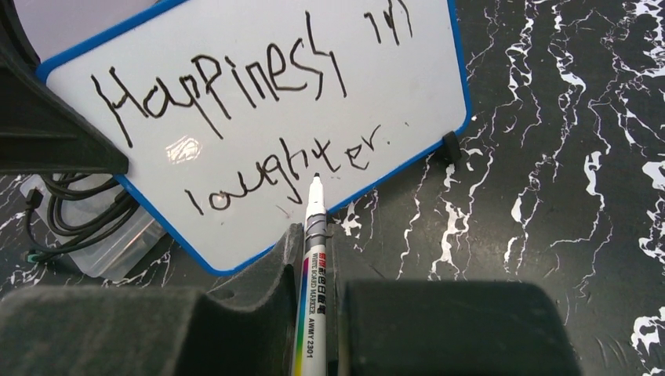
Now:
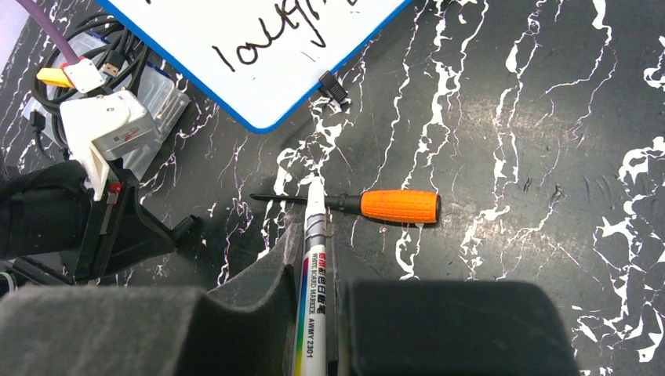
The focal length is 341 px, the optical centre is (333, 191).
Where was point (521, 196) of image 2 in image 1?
hidden
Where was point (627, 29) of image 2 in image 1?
[617, 199]
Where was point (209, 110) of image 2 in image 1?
hidden
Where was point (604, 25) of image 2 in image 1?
[596, 192]
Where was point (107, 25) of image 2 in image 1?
hidden
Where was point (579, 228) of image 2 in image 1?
out of view
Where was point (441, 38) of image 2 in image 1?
[451, 181]
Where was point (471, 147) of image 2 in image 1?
hidden
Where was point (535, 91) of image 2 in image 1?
[540, 243]
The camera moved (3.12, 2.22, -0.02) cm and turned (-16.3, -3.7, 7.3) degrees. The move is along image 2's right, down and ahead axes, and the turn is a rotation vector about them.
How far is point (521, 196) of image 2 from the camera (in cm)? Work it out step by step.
Same point in image 1: hidden, so can't triangulate
Depth ≈ 26.8 cm
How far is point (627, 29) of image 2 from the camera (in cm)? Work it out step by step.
Same point in image 1: (617, 199)
Lens distortion: small
Without the rotation = (617, 199) rotated by (16.3, 3.7, -7.3) degrees = (665, 55)
Parallax in x = 665 − 627 = 38 px
Pixels from centre = 665 − 333 = 332 px
Depth = (focal length × move right − pixels from centre × move ahead) / parallax = (341 × 3.12 − 332 × (-0.02)) / 38 = (1063.92 − (-6.64)) / 38 = 1070.56 / 38 = 28.2 cm
